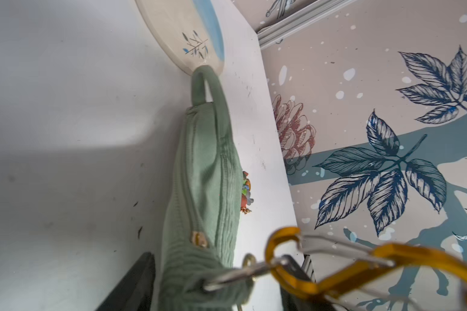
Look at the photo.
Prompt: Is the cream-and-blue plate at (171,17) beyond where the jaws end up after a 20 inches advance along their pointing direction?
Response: No.

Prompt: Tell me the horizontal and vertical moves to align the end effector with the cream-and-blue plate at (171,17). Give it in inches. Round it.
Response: 3 inches left, 4 inches up.

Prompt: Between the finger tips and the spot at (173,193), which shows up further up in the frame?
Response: The spot at (173,193).

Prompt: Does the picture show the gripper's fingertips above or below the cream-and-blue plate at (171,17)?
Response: Below.

